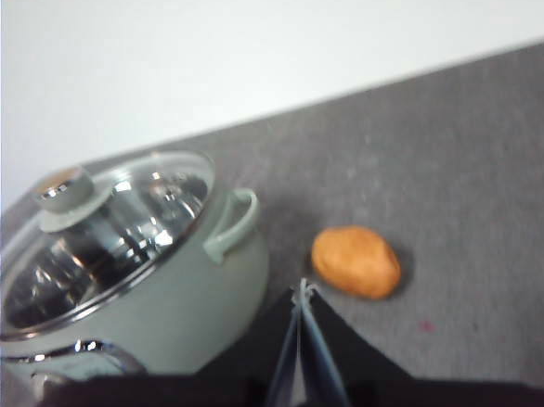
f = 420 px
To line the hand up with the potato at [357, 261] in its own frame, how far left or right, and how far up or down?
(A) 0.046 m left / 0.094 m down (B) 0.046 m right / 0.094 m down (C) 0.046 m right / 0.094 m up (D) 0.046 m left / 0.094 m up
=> B
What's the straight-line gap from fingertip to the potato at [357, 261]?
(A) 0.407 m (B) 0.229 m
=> B
